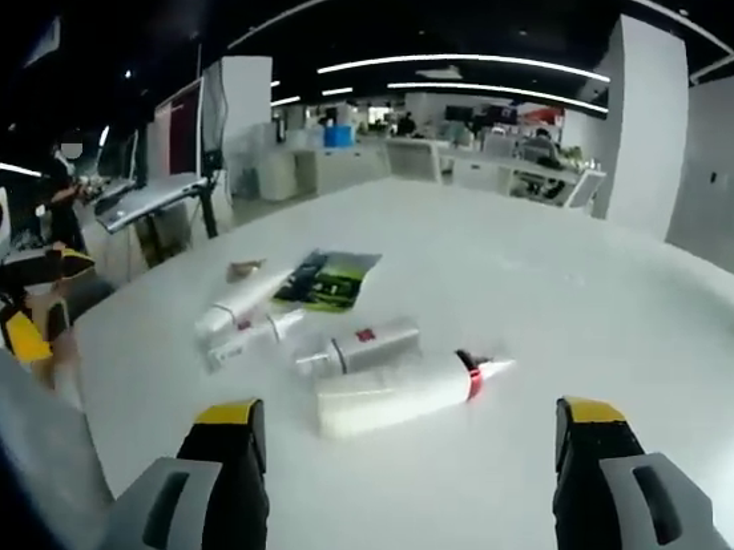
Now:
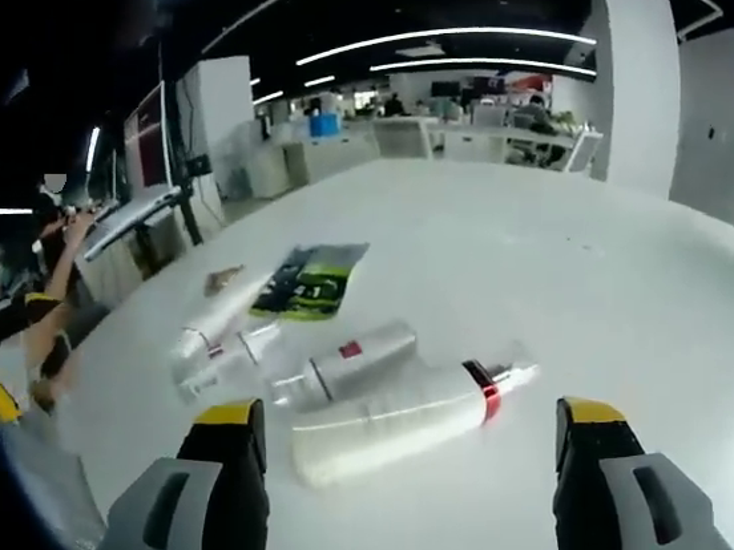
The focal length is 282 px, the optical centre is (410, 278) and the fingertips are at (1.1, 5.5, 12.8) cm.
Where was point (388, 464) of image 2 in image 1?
[394, 426]
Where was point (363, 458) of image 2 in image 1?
[373, 421]
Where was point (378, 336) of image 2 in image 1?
[388, 327]
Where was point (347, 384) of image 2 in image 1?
[361, 360]
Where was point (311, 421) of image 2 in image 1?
[329, 388]
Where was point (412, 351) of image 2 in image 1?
[416, 341]
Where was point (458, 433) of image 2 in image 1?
[449, 406]
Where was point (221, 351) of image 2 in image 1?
[249, 325]
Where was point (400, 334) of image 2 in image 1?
[407, 327]
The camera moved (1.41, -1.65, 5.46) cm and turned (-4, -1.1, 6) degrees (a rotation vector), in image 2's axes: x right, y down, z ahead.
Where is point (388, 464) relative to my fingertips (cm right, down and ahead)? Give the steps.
Match in image 1: (394, 426)
Lens distortion: too large to triangulate
Estimated depth ≈ 15.1 cm
Right of the camera ≈ -1.4 cm
Down from the camera ≈ 11.9 cm
From the fingertips = (right, down, depth) - fingertips = (-1.4, 11.9, 15.1) - (1.1, 5.5, 12.8) = (-2.5, 6.4, 2.3) cm
Would closing now pinch that exact spot? no
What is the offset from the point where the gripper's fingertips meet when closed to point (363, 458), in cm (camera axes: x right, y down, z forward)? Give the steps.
Match in image 1: (373, 421)
Lens distortion: too large to triangulate
Estimated depth ≈ 13.8 cm
Right of the camera ≈ -2.7 cm
Down from the camera ≈ 10.5 cm
From the fingertips = (right, down, depth) - fingertips = (-2.7, 10.5, 13.8) - (1.1, 5.5, 12.8) = (-3.8, 5.0, 1.0) cm
Would closing now pinch that exact spot? no
